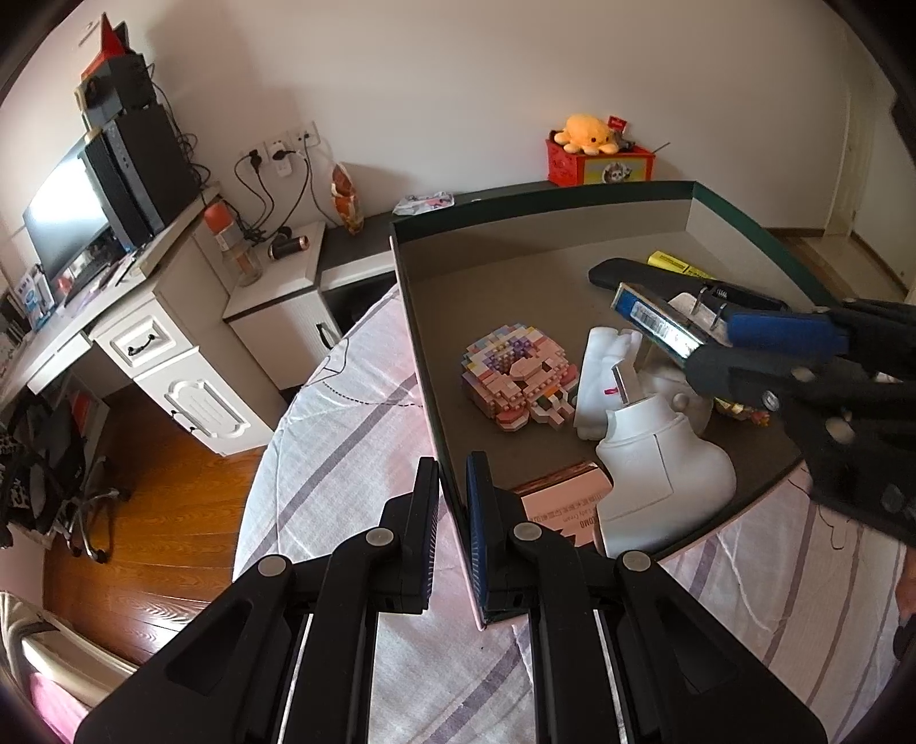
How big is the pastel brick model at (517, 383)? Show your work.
True span ~ 5.0 cm
Edges: (485, 414), (558, 345)
Span in the image = sqrt((558 - 485)**2 + (414 - 345)**2) = 100 px
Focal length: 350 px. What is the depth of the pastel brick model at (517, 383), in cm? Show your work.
Depth = focal length * true span / span in the image = 350 * 5.0 / 100 = 17.5 cm
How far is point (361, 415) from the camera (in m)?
0.195
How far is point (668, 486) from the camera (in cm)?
9.2
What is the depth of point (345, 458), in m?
0.178
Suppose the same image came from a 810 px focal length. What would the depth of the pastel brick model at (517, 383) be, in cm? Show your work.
Depth = focal length * true span / span in the image = 810 * 5.0 / 100 = 40.5 cm
